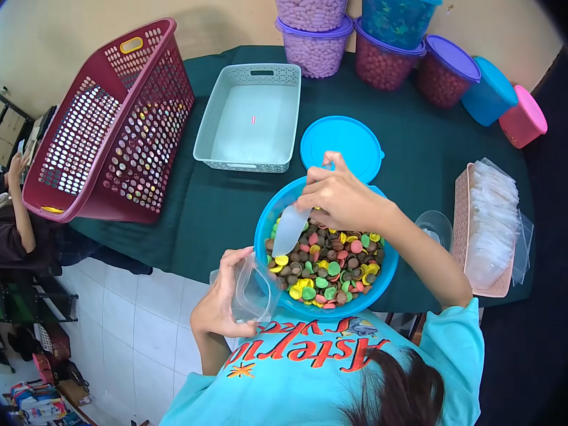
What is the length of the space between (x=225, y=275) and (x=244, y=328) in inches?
2.71

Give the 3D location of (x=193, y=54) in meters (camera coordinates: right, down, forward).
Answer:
(-0.358, -0.645, 0.657)

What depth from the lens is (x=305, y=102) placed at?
1.818 ft

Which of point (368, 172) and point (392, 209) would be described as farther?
point (368, 172)

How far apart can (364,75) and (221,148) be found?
478 mm

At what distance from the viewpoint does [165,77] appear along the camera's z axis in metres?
0.39

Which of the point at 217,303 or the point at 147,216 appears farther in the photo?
the point at 147,216

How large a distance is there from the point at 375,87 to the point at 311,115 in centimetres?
23.9

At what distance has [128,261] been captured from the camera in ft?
3.30

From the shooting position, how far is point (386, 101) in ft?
1.74

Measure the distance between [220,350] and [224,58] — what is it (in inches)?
34.60

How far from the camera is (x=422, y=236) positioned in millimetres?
226

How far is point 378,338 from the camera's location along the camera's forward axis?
0.23 m

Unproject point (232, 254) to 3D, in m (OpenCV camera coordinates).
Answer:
(-0.061, 0.050, 0.251)

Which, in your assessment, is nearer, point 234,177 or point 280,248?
point 280,248

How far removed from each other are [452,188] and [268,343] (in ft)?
1.89

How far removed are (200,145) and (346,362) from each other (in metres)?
0.51

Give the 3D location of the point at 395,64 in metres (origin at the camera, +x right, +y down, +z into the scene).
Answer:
(0.307, -0.390, 0.427)

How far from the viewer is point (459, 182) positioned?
16.95 inches

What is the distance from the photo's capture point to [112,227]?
532 millimetres

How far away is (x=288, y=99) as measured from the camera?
1.804ft
